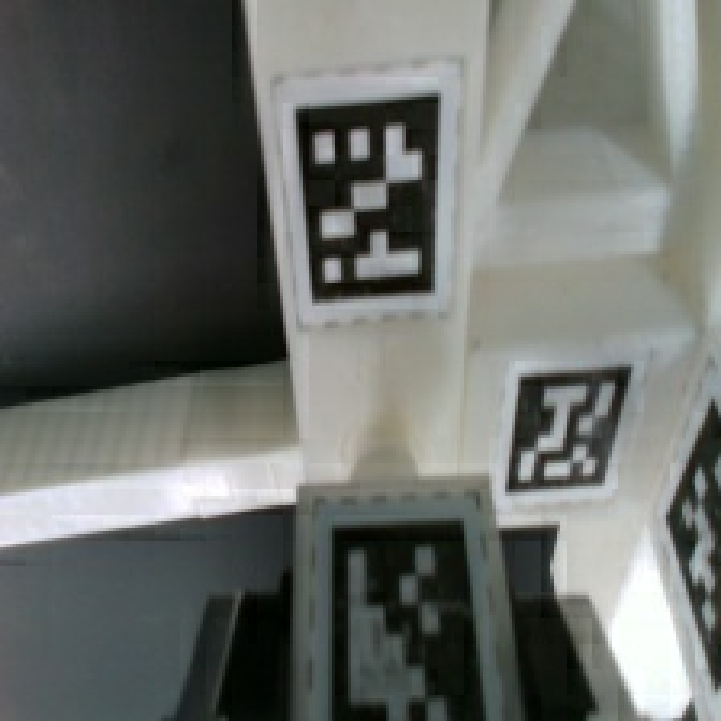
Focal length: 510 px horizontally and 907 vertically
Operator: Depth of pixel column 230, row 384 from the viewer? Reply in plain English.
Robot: Pixel column 230, row 384 has a depth from the camera of 230 millimetres.
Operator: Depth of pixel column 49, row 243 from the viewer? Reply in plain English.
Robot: Pixel column 49, row 243 has a depth from the camera of 205 millimetres.
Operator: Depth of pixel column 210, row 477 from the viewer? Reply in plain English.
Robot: Pixel column 210, row 477 has a depth from the camera of 218 millimetres.
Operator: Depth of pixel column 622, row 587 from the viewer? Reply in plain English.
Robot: Pixel column 622, row 587 has a depth from the camera of 131 millimetres.
